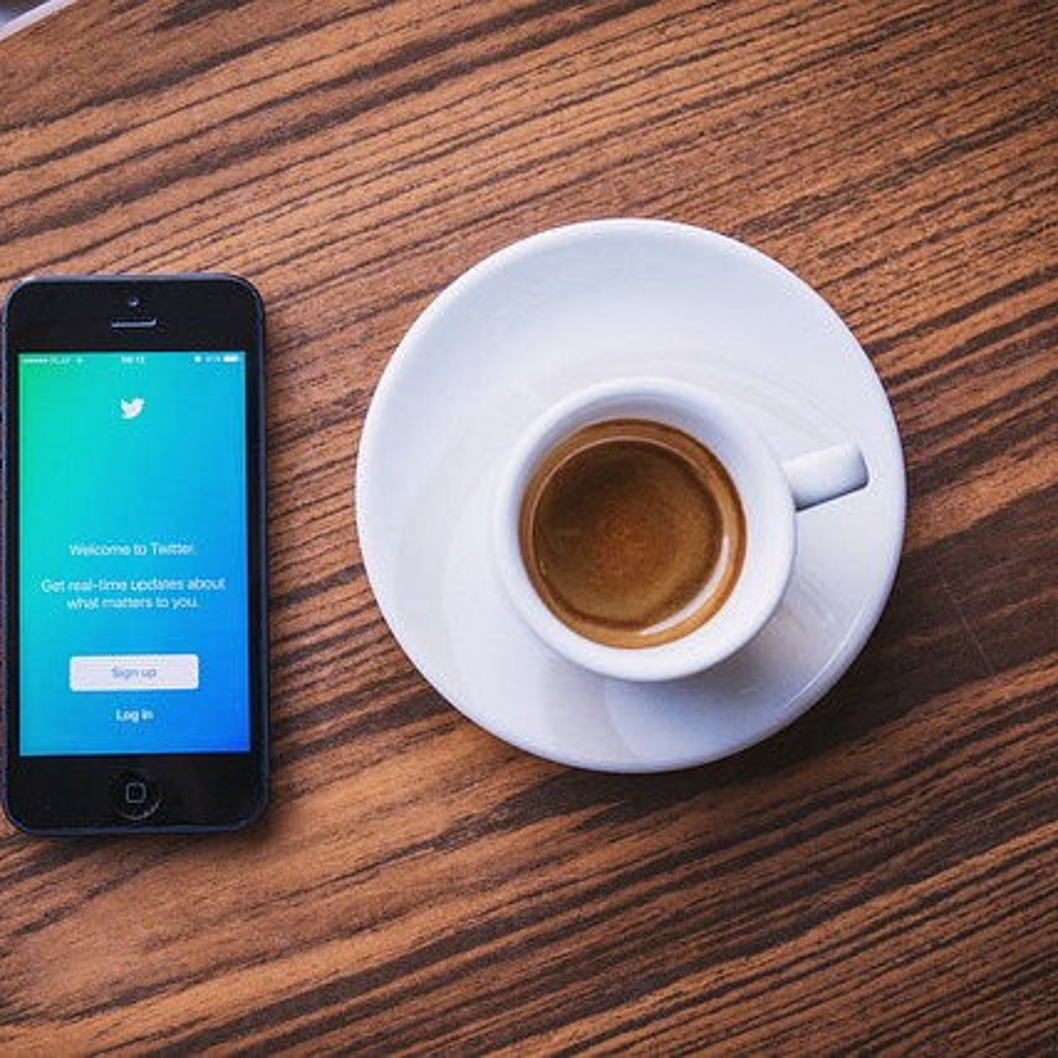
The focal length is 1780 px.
The physical width of the black smartphone located at (132, 553) comes out to 2.3 in.
The breadth of the white coffee cup is about 2.4 in.
Edge to edge, the white saucer spans 4.7 in.
The camera sees the white saucer at a depth of 15.4 in.
